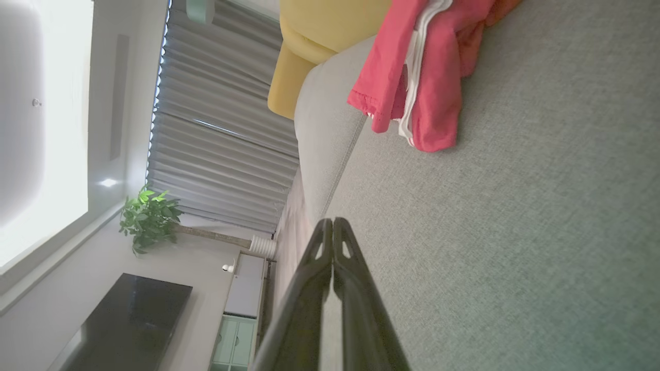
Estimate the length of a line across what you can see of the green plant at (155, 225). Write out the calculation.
Actual span: about 65.6 cm
Opposite edges: (136, 197), (166, 241)
Span in pixels = sqrt((166 - 136)^2 + (241 - 197)^2) = 53 px
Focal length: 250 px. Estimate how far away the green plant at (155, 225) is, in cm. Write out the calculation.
Depth = focal length * actual span / span in pixels = 250 * 65.6 / 53 = 309.4 cm
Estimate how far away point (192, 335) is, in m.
2.373
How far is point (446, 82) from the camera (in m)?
0.174
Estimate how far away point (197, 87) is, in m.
3.289
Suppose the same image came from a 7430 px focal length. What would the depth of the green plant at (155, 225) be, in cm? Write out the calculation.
Depth = focal length * actual span / span in pixels = 7430 * 65.6 / 53 = 9196.4 cm
